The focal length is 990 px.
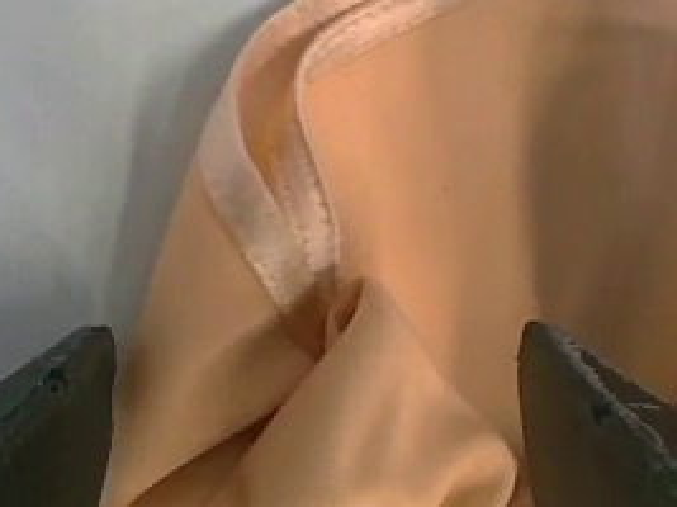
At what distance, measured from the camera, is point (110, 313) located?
0.15 meters

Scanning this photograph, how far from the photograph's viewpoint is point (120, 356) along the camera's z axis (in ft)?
0.52

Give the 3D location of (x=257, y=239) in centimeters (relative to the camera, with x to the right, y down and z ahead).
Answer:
(-1.3, -0.2, 16.3)

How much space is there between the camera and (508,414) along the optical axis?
21.2cm

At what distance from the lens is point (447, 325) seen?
200mm

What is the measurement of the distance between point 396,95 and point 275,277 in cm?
4.1

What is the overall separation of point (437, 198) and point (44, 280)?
3.08 inches

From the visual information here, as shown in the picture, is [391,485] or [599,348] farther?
[599,348]

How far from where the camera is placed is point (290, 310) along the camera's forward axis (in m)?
0.17

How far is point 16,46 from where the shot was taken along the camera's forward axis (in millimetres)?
135

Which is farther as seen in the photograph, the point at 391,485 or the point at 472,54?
the point at 472,54

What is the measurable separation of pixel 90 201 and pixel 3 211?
0.52 inches

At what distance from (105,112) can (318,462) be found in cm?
6.4

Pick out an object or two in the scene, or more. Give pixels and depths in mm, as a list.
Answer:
- cloth [290, 97]: 164 mm

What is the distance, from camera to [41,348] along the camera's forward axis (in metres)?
0.15

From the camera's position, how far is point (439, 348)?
20.1 centimetres

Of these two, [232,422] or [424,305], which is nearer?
[232,422]

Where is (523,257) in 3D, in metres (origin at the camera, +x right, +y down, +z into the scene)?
(0.039, 0.001, 0.208)
